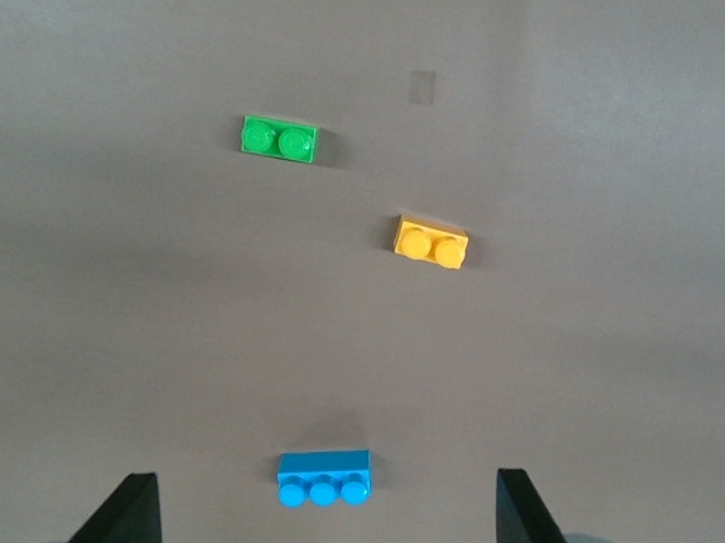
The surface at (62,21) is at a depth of 50.9cm.
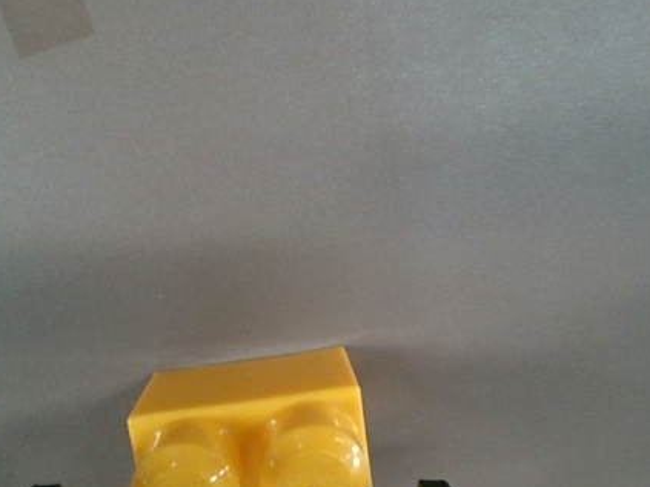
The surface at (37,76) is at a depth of 17.2cm.
